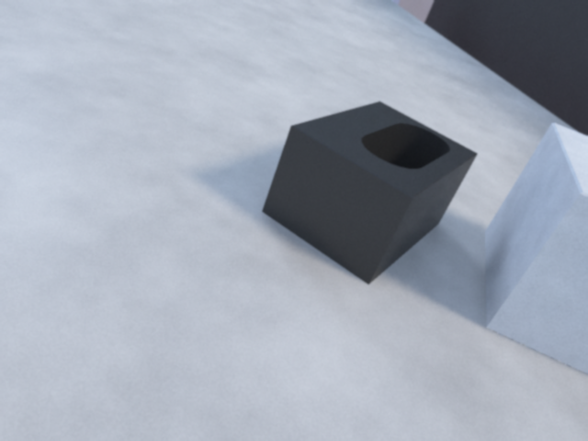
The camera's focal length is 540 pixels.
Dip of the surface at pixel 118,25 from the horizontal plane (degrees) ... 0 degrees
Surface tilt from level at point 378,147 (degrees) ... 90 degrees
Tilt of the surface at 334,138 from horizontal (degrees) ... 0 degrees
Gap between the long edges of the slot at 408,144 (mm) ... 31 mm
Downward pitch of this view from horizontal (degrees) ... 31 degrees
